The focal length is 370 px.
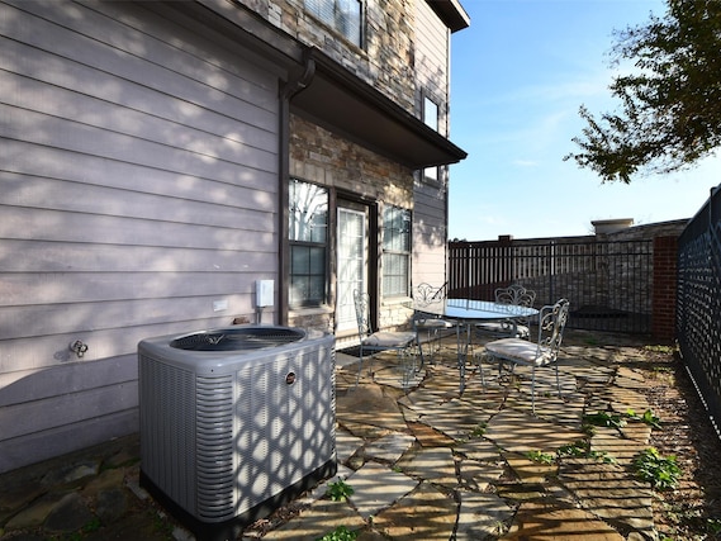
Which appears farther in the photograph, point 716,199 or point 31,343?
point 716,199

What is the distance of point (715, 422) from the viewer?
263cm

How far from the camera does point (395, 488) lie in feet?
6.37

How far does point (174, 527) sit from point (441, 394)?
2.39 m

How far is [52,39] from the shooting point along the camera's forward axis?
2112 mm

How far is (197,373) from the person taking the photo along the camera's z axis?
1476 mm

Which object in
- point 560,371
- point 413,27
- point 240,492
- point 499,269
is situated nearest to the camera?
point 240,492

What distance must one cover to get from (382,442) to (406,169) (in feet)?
15.5

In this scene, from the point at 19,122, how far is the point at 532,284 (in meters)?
10.3

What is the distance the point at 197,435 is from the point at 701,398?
407 centimetres

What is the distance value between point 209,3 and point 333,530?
132 inches

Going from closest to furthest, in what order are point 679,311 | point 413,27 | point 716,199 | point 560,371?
1. point 716,199
2. point 560,371
3. point 679,311
4. point 413,27

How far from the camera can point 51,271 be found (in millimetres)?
2118

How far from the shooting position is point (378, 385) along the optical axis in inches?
142

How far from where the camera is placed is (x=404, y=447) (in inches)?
94.0

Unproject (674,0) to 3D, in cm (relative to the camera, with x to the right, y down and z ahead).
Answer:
(454, -390, 534)

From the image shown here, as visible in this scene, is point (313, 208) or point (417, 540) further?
point (313, 208)

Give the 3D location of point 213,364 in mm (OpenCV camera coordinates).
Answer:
(-592, 377, 1464)

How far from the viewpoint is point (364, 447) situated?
2.38m

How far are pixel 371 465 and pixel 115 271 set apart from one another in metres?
2.04

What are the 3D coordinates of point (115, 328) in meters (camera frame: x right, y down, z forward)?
(-1.62, 0.39, 2.40)

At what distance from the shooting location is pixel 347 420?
9.28ft
